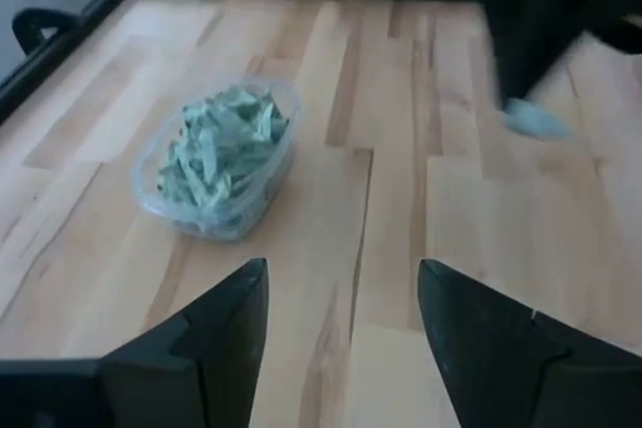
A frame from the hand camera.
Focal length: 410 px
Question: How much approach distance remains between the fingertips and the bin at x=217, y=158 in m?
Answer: 0.180m.

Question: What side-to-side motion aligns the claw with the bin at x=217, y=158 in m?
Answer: Left by 0.073m.

